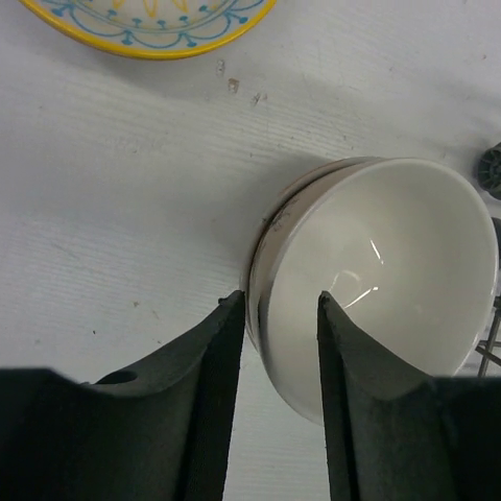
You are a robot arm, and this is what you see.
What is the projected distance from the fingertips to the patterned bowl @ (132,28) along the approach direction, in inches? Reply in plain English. About 4 inches.
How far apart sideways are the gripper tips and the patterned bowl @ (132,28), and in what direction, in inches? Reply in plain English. 2 inches left or so.
